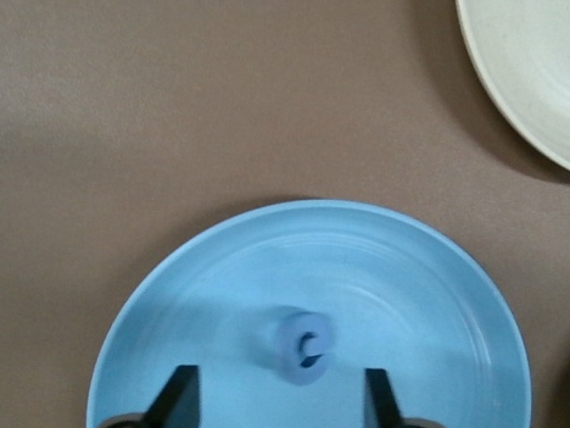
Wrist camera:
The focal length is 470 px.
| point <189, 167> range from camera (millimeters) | 221 |
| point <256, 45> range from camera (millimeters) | 219 |
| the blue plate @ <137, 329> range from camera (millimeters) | 204 |
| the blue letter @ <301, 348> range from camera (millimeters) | 221 |
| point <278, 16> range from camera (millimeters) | 219 |
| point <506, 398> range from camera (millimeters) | 219 |
